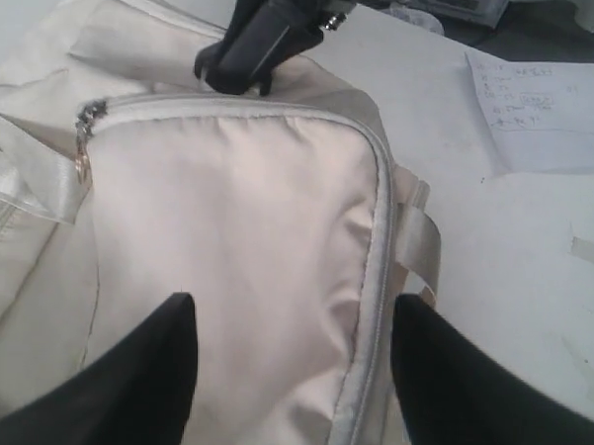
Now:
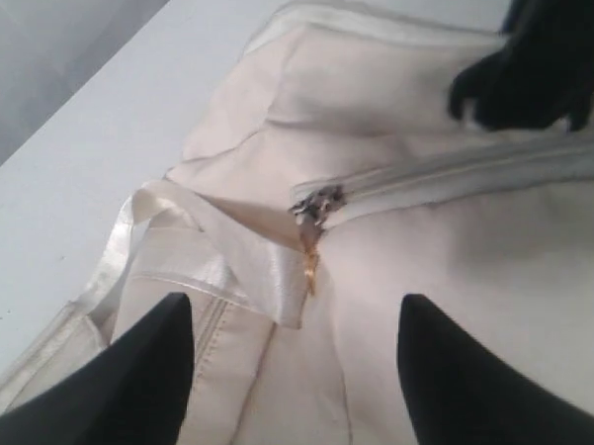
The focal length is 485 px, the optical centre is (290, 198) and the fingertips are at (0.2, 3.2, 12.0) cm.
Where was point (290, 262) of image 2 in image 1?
[70, 170]
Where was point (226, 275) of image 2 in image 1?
[18, 186]
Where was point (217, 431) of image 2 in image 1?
out of view
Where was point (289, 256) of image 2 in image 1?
[70, 165]
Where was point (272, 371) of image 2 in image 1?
[49, 259]
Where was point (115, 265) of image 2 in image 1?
out of view
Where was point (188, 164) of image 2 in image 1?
out of view
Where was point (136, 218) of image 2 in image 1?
out of view
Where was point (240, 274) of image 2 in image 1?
[31, 181]
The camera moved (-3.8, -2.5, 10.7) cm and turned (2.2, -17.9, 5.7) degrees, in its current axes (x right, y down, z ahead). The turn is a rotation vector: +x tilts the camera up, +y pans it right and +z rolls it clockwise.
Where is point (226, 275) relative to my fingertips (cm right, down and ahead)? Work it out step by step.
In image 1: (18, 186)
Lens distortion: small
Without the rotation = (18, 186) rotated by (-2.2, 17.9, -5.7) degrees = (193, 222)
Parallax in y = 222 − 275 = -53 px
Pixels from centre = 222 − 198 = 24 px
Depth = (focal length × move down − pixels from centre × move ahead) ÷ parallax = (485 × (-2.5) − 24 × 10.7) ÷ (-53) = (-1212.5 − 256.8) ÷ (-53) = -1469.3 ÷ (-53) = 27.7 cm
Right of the camera = (x − centre x) × depth ÷ focal length = (226 − 290) × 27.7 ÷ 485 = -3.7 cm
Down from the camera = (y − centre y) × depth ÷ focal length = (275 − 198) × 27.7 ÷ 485 = 4.4 cm
From the fingertips = (right, down, depth) − fingertips = (-3.7, 4.4, 27.7) − (0.2, 3.2, 12.0) = (-3.9, 1.2, 15.7) cm
Between the fingers? no
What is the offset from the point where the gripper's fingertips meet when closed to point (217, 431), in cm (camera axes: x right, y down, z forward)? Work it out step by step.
In image 1: out of view, so can't triangulate
Estimated depth ≈ 24.2 cm
Right of the camera = (x − centre x) × depth ÷ focal length = (217 − 290) × 24.2 ÷ 485 = -3.6 cm
Down from the camera = (y − centre y) × depth ÷ focal length = (431 − 198) × 24.2 ÷ 485 = 11.6 cm
From the fingertips = (right, down, depth) − fingertips = (-3.6, 11.6, 24.2) − (0.2, 3.2, 12.0) = (-3.8, 8.4, 12.2) cm
Between the fingers? no
